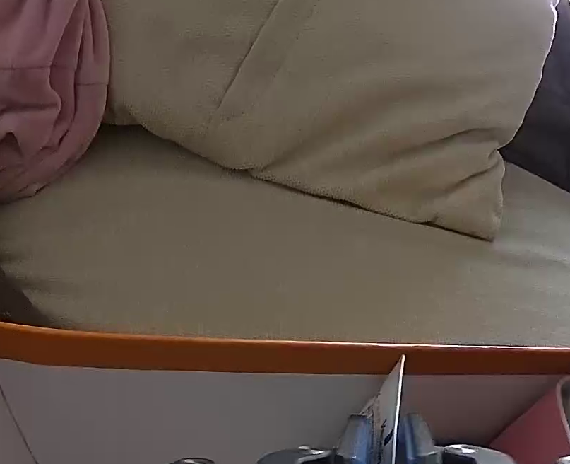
### The spot at pixel x=139, y=457 — depth?
A. 3.9in
B. 7.7in
B.

### Find the distance between the spot at pixel x=175, y=286 and the camera.
A. 12.1in
B. 72.8in
C. 22.0in
D. 40.0in
A.

### I'd like the distance from the camera to the spot at pixel x=556, y=175.
A. 19.9in
B. 5.3in
C. 10.3in
D. 2.7in
A.

### Which one is farther, camera-wise: the spot at pixel x=208, y=286 or the spot at pixel x=337, y=136?
A. the spot at pixel x=208, y=286
B. the spot at pixel x=337, y=136
B.

### Estimate, in the real 3D scene, the distance from the spot at pixel x=556, y=175 to the spot at pixel x=139, y=457.
A. 19.4in
B. 10.1in
C. 71.4in
D. 37.2in
A.

### What's the as-the-crow-flies distance from the spot at pixel x=175, y=286 to the spot at pixel x=337, y=136?
A. 6.1in
B. 10.7in
C. 18.8in
A.

### what depth is the spot at pixel x=33, y=198 at
A. 26.3in
B. 101.2in
C. 13.4in
D. 51.6in
C.

### Say the depth of the spot at pixel x=280, y=380.
A. 6.6in
B. 3.4in
A.

